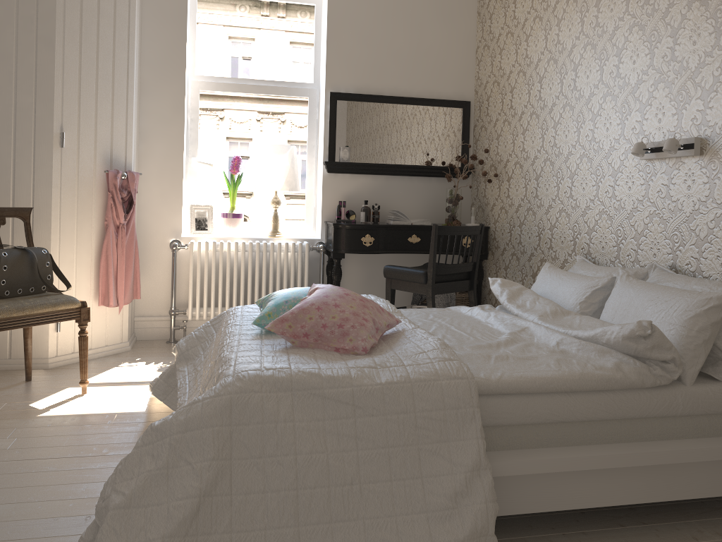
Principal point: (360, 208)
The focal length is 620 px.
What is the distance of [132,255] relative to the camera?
3.84 meters

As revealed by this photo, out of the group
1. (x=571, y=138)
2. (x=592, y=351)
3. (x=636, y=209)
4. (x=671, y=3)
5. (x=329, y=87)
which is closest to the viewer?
(x=592, y=351)

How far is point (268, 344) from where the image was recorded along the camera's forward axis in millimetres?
2041

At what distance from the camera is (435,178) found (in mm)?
4587

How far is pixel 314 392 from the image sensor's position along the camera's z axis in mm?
1669

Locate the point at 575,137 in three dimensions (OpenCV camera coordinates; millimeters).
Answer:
(1134, -371, 3286)

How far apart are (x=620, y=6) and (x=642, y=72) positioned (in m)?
0.38

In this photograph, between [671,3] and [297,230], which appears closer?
[671,3]

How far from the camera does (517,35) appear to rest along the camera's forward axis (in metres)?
3.98

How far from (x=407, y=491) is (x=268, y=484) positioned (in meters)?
0.35

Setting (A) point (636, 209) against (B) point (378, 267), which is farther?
(B) point (378, 267)

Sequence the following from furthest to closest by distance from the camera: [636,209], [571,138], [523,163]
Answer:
[523,163], [571,138], [636,209]

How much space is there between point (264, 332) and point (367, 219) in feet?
6.95

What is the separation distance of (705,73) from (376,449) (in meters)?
1.90

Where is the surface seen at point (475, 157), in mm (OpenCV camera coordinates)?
(761, -336, 4132)

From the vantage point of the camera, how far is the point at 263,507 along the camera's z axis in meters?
1.52

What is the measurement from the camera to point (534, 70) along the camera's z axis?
375cm

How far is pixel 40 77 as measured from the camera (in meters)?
3.40

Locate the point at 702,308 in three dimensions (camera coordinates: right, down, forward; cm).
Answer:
(110, 32, 201)

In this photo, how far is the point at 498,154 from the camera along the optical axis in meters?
4.20

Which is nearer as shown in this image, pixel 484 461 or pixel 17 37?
pixel 484 461

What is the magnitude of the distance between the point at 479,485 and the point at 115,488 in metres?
0.90

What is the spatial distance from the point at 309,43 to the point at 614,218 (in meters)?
2.66
